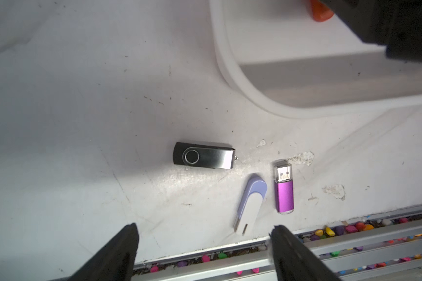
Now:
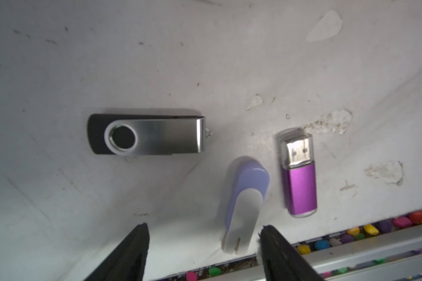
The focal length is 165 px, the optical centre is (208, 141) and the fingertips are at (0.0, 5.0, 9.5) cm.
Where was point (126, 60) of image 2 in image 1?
[197, 115]
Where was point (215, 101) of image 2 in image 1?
[240, 141]
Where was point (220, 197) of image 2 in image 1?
[236, 197]
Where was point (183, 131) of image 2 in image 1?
[223, 156]
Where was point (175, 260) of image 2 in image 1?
[202, 239]
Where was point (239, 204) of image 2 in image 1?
[248, 202]
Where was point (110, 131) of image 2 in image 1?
[186, 152]
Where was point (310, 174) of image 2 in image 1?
[290, 187]
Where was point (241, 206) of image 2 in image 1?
[249, 203]
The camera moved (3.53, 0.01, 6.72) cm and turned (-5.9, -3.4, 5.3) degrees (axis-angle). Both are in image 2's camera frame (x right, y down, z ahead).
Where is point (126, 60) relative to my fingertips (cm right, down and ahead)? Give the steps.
Match in image 1: (197, 115)
Lens distortion: small
With the camera's turn undone = (197, 115) rotated by (5.9, 3.4, -5.3) degrees = (203, 98)
Parallax in x = 203 − 126 = 77 px
Pixels from centre = 203 − 208 = -5 px
Depth = (focal length × move right − pixels from centre × move ahead) / parallax = (165 × 3.53 − (-5) × 6.72) / 77 = (582.45 − (-33.6)) / 77 = 616.05 / 77 = 8.0 cm
Right of the camera ≈ -4.0 cm
Down from the camera ≈ -3.7 cm
Offset = (right, down, depth) − fingertips = (-4.0, -3.7, 8.0) − (0.0, 5.0, 9.5) = (-4.0, -8.7, -1.5) cm
Between the fingers? no
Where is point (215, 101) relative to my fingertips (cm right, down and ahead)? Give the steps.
Match in image 1: (240, 141)
Lens distortion: small
With the camera's turn undone = (240, 141) rotated by (5.9, 3.4, -5.3) degrees = (250, 120)
Parallax in x = 250 − 215 = 35 px
Pixels from centre = 250 − 208 = 42 px
Depth = (focal length × move right − pixels from centre × move ahead) / parallax = (165 × 3.53 − 42 × 6.72) / 35 = (582.45 − 282.24) / 35 = 300.21 / 35 = 8.6 cm
Right of the camera ≈ 0.4 cm
Down from the camera ≈ -1.9 cm
Offset = (right, down, depth) − fingertips = (0.4, -1.9, 8.6) − (0.0, 5.0, 9.5) = (0.4, -6.9, -0.9) cm
Between the fingers? no
